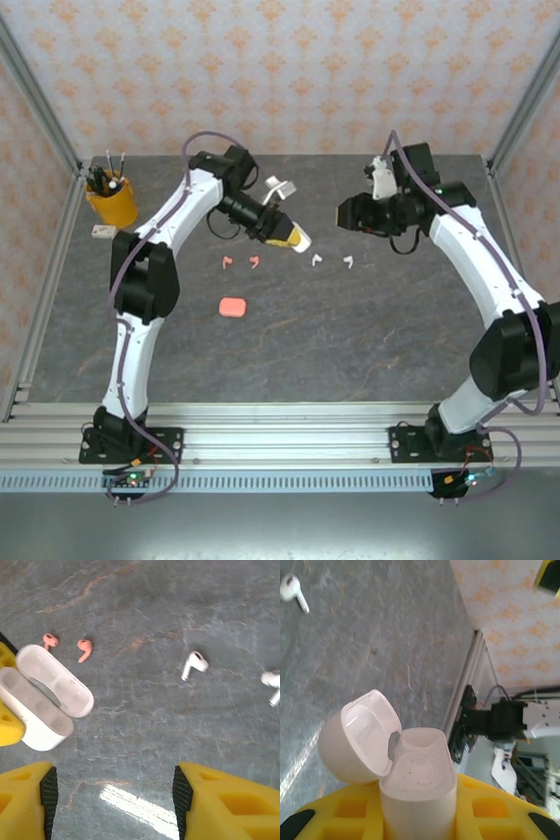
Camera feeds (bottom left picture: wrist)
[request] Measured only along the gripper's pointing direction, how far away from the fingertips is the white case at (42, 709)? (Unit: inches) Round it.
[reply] Around 3 inches forward.
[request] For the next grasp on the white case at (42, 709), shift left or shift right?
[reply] The answer is left.
